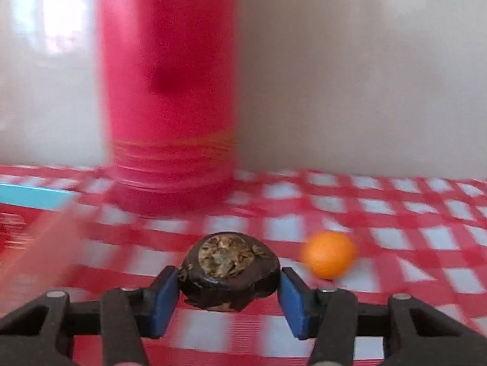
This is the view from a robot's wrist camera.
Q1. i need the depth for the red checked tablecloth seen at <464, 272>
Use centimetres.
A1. 24.6 centimetres

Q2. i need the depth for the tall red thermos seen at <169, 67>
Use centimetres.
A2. 27.1 centimetres

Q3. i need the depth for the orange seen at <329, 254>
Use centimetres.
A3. 24.4 centimetres

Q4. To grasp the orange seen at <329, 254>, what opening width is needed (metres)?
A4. 0.041 metres

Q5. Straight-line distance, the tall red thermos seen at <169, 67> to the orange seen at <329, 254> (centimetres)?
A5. 19.9 centimetres

